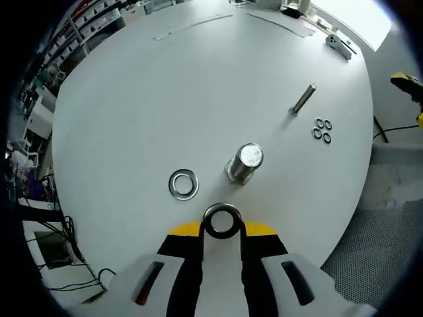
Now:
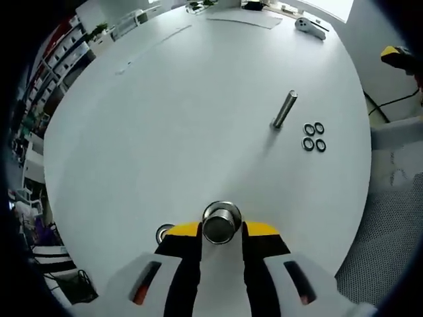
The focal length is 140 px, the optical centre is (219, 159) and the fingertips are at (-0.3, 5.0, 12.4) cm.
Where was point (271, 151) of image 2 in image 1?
[284, 133]
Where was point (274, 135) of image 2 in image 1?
[290, 119]
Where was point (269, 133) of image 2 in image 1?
[287, 116]
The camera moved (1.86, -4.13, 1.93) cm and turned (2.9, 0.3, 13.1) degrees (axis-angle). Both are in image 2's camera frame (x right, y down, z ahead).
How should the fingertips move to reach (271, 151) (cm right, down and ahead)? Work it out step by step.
Match in image 1: (284, 133)
Lens distortion: too large to triangulate
Depth by eye: about 15.4 cm
Right of the camera: about 6.0 cm
Down from the camera: about -1.0 cm
From the fingertips = (right, down, depth) - fingertips = (6.0, -1.0, 15.4) - (-0.3, 5.0, 12.4) = (6.3, -6.0, 3.0) cm
Is that point where the fingertips would close? no
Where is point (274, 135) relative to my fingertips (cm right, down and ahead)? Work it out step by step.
Match in image 1: (290, 119)
Lens distortion: too large to triangulate
Depth by eye: about 16.0 cm
Right of the camera: about 6.7 cm
Down from the camera: about -3.0 cm
From the fingertips = (right, down, depth) - fingertips = (6.7, -3.0, 16.0) - (-0.3, 5.0, 12.4) = (7.0, -8.0, 3.6) cm
Is that point where the fingertips would close? no
